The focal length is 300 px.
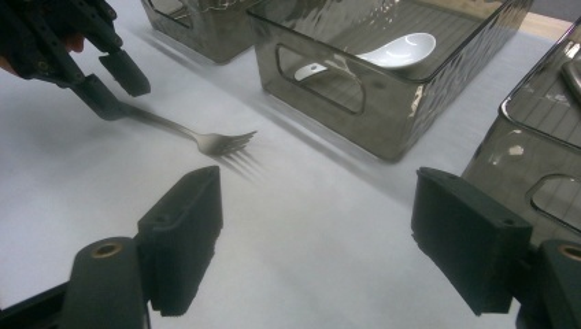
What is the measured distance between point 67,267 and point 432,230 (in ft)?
0.717

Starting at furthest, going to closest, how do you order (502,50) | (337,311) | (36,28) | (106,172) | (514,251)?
(502,50)
(106,172)
(36,28)
(337,311)
(514,251)

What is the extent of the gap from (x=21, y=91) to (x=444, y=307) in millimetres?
430

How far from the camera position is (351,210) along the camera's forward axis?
20.5 cm

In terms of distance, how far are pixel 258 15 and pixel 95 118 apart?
0.184 m

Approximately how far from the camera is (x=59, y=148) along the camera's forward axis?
0.852 ft

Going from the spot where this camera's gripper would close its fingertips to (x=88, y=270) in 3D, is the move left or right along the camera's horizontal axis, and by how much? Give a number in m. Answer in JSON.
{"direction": "left", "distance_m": 0.048}

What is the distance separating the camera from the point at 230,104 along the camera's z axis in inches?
11.08

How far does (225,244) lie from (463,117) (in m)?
0.219

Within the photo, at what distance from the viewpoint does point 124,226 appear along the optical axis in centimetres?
20.7

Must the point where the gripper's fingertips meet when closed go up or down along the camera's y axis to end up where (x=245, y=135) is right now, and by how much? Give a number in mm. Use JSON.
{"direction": "up", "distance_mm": 32}

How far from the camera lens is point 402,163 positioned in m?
0.226

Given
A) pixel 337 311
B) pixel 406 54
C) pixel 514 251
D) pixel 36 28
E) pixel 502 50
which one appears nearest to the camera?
pixel 514 251

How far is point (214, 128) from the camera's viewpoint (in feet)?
0.863

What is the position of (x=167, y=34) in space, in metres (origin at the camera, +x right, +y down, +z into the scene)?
(-0.148, -0.157, 0.359)

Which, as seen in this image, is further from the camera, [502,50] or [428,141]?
[502,50]

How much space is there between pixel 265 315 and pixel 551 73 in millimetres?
324

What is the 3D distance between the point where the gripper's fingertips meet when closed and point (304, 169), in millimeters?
117

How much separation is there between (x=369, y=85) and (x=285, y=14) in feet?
0.415

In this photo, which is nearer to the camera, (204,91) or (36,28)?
(36,28)

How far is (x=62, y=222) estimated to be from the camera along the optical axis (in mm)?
213

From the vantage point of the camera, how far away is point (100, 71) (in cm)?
32.9

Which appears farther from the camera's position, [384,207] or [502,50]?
[502,50]

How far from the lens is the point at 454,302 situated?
0.542ft

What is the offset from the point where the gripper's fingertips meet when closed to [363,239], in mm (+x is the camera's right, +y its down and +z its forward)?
(39, 42, 79)

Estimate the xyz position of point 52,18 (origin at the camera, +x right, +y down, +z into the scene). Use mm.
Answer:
(-175, -108, 219)

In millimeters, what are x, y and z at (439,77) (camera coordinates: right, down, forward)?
(91, -53, 180)
